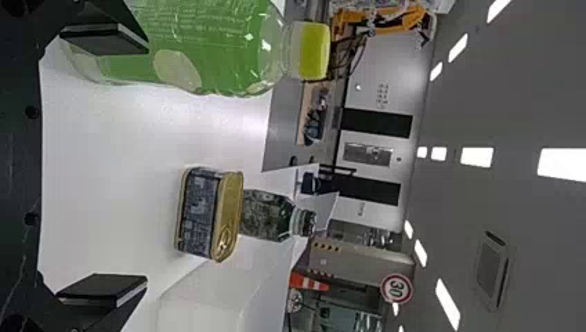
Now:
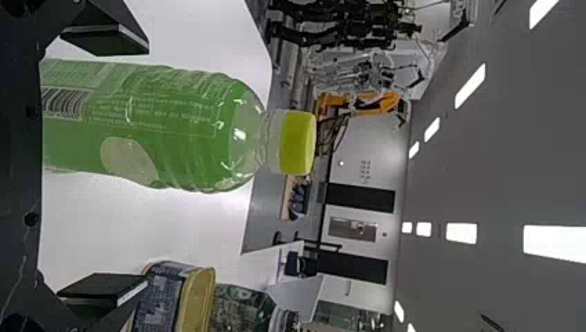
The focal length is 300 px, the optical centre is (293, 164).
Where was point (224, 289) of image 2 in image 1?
[250, 193]
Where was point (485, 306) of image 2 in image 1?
[491, 224]
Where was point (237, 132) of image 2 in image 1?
[263, 43]
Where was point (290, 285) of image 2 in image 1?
[307, 201]
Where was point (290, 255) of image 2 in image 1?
[306, 175]
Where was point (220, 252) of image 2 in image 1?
[244, 165]
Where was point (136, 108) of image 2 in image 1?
[180, 24]
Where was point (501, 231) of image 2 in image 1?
[517, 155]
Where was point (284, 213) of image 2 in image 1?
[299, 139]
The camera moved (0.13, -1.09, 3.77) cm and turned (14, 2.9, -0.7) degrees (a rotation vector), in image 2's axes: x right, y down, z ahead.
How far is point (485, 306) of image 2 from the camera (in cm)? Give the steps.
Match in image 1: (491, 224)
Lens distortion: small
Without the rotation = (491, 224) rotated by (-14, -2.9, 0.7) degrees = (484, 305)
Shift in x = 484 − 485 = -1 px, too small to triangulate
Depth by eye ≈ 356.5 cm
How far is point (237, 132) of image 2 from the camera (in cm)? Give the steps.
Match in image 1: (263, 43)
Lens distortion: small
Without the rotation = (263, 43) rotated by (-14, -2.9, 0.7) degrees = (251, 121)
Shift in x = 251 − 237 = 14 px
Pixels from centre = 251 − 293 = -42 px
Depth = (focal length × move right − pixels from centre × move ahead) / shift = (300 × 0.13 − (-42) × 3.77) / 14 = (39 − (-158.34)) / 14 = 197.34 / 14 = 14.1 cm
